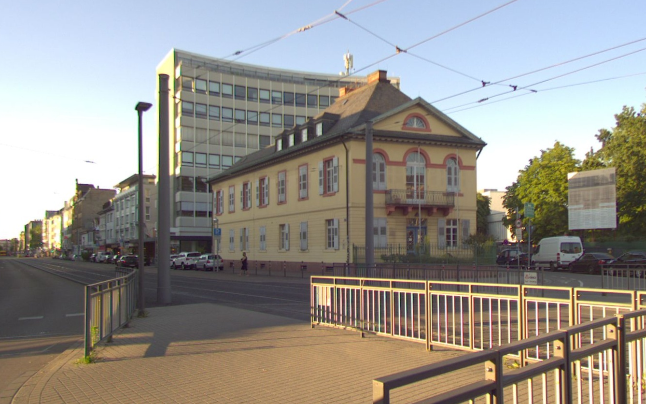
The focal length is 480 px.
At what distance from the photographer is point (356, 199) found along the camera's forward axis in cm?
3114

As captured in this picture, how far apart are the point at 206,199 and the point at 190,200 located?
2082mm

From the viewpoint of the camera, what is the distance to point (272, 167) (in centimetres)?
4088

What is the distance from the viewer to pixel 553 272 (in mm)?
35161

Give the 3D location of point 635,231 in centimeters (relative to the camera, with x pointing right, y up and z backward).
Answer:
(3489, -310, -5147)

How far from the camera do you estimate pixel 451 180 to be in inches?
1306

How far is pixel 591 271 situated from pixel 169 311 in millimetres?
28063

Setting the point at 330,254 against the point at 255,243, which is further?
the point at 255,243

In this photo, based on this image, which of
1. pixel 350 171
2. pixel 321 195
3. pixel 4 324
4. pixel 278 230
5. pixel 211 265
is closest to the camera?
pixel 4 324

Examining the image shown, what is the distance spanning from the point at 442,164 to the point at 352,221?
767 cm

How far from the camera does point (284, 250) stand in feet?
128

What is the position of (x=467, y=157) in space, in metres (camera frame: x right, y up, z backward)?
(10.25, 3.05, -33.70)

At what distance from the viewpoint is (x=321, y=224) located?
112 ft

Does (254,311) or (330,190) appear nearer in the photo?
(254,311)

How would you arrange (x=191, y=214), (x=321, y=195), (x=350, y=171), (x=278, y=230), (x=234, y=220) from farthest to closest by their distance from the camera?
(x=191, y=214), (x=234, y=220), (x=278, y=230), (x=321, y=195), (x=350, y=171)

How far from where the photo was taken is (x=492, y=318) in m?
9.74

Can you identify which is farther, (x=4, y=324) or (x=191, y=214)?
(x=191, y=214)

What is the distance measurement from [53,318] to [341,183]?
851 inches

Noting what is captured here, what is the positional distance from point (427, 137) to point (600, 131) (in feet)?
119

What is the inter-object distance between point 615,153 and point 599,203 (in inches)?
394

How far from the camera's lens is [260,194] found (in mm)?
42839

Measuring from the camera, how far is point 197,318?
415 inches

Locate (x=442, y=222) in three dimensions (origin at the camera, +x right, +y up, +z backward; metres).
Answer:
(8.25, -1.35, -32.65)
